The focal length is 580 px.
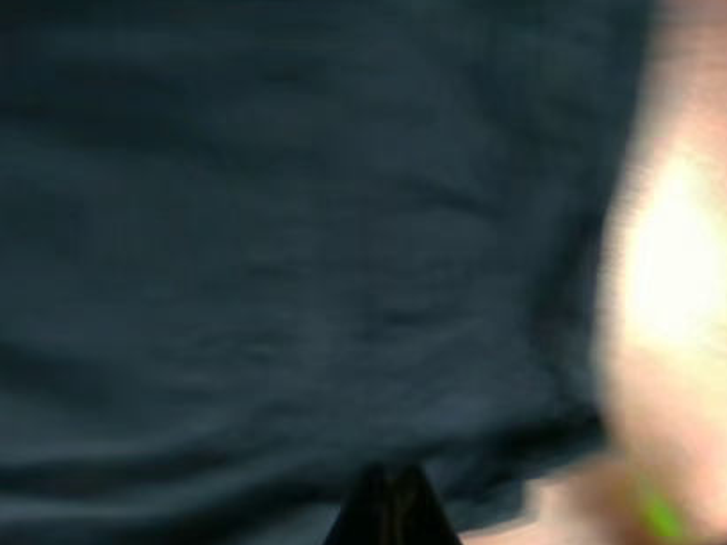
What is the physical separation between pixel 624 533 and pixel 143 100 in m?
0.32

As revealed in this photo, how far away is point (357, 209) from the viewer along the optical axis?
7.68 inches

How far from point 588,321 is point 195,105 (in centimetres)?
17.0

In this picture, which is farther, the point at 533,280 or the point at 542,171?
the point at 533,280

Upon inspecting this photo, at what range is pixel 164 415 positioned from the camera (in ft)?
0.72

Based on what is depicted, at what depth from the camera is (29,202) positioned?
177mm

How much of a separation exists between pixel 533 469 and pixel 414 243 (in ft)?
0.46

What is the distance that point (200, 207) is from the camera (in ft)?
0.61

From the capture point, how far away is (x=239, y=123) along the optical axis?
176 mm

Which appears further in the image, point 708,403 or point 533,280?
point 708,403

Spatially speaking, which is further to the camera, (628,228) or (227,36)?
(628,228)

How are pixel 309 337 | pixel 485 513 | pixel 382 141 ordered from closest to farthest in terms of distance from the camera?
pixel 382 141 → pixel 309 337 → pixel 485 513

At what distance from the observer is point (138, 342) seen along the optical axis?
0.20m

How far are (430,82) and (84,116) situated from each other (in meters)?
0.10

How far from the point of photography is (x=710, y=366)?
0.26m

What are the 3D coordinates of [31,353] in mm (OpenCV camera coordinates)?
(-111, 27, 199)

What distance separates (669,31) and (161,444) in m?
0.23

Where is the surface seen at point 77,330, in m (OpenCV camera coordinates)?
(-0.095, 0.019, 0.198)

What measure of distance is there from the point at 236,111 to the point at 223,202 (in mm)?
29

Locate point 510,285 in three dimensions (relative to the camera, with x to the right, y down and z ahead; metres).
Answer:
(0.057, 0.005, 0.220)

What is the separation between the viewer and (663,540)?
0.33m

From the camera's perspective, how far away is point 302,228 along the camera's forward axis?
0.20 meters

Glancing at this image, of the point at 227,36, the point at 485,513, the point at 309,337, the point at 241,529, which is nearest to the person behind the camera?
the point at 227,36
